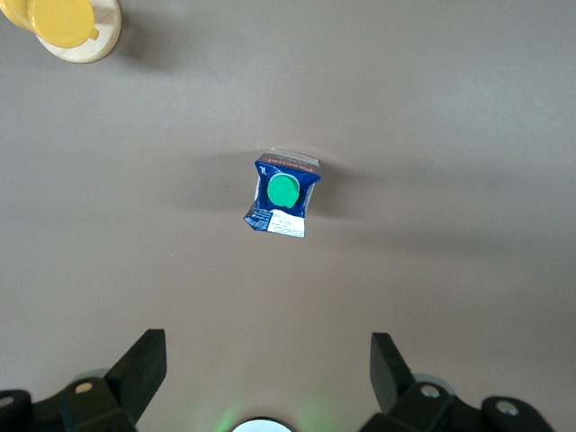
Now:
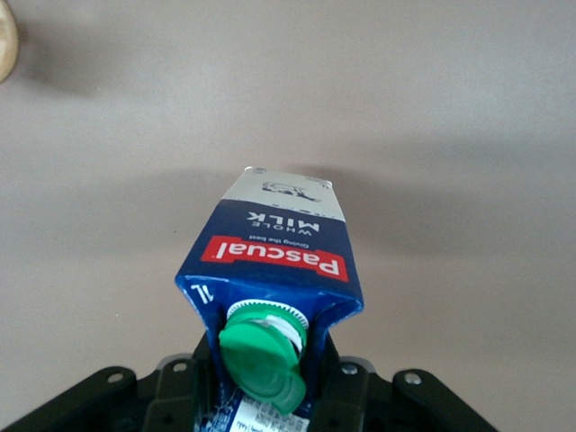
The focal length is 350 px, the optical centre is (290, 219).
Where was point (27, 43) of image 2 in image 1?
[127, 28]
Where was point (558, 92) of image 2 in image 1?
[543, 92]
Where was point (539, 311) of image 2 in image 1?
[519, 274]
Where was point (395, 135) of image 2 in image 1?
[411, 118]
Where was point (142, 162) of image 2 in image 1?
[207, 127]
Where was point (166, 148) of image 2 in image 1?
[226, 118]
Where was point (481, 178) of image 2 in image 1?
[477, 158]
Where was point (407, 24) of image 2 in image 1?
[426, 31]
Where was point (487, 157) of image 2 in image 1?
[483, 141]
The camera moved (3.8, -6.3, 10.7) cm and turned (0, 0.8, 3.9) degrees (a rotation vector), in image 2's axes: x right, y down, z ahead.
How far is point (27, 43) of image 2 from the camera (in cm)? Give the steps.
In image 1: (127, 28)
Lens distortion: small
Without the rotation = (127, 28) rotated by (0, -0.8, -3.9) degrees = (108, 38)
Disparity in x = 108 - 27 = 81 px
Pixels from centre = 108 - 290 = -182 px
Depth = (focal length × move right - pixels from centre × move ahead) / disparity = (350 × 3.8 - (-182) × 10.7) / 81 = (1330 - (-1947.4)) / 81 = 3277.4 / 81 = 40.5 cm
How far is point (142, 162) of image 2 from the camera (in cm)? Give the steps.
In image 1: (207, 127)
Lens distortion: small
Without the rotation = (207, 127) rotated by (0, -0.8, -3.9) degrees = (196, 133)
Disparity in x = 196 - 142 = 54 px
Pixels from centre = 196 - 290 = -94 px
Depth = (focal length × move right - pixels from centre × move ahead) / disparity = (350 × 3.8 - (-94) × 10.7) / 54 = (1330 - (-1005.8)) / 54 = 2335.8 / 54 = 43.3 cm
